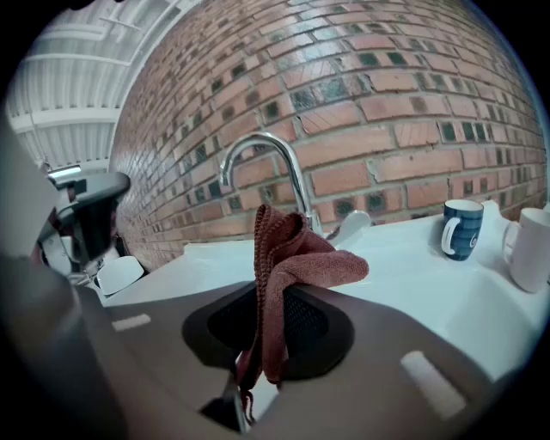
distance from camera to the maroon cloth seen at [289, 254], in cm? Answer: around 10.4 cm
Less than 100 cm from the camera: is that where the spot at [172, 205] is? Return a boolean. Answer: true
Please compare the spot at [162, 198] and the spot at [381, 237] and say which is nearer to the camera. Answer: the spot at [381, 237]
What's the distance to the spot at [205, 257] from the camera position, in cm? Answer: around 39.4 cm
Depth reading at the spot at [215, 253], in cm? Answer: around 38.5 cm
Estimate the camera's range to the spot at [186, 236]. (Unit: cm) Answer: around 48.6 cm
